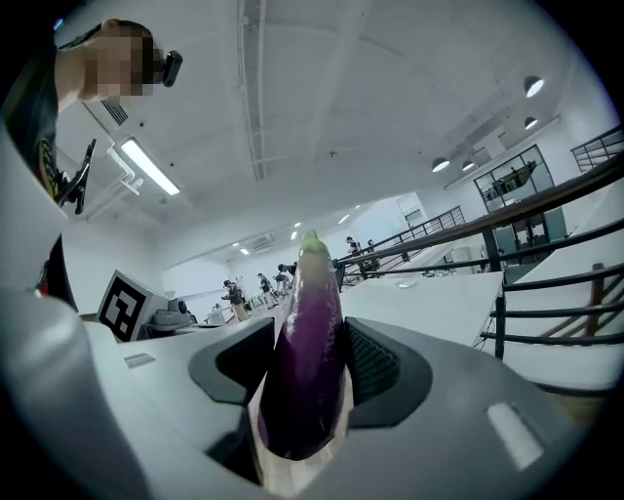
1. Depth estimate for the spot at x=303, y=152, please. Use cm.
291.7 cm from the camera.
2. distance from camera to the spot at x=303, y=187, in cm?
Looks like 338.6 cm.
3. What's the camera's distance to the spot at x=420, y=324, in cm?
It's roughly 46.9 cm from the lens.
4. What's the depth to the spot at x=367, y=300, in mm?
Somewhere near 979 mm.
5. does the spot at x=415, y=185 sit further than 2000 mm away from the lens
Yep
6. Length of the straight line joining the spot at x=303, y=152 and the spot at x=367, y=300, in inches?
Roughly 125.1 in.
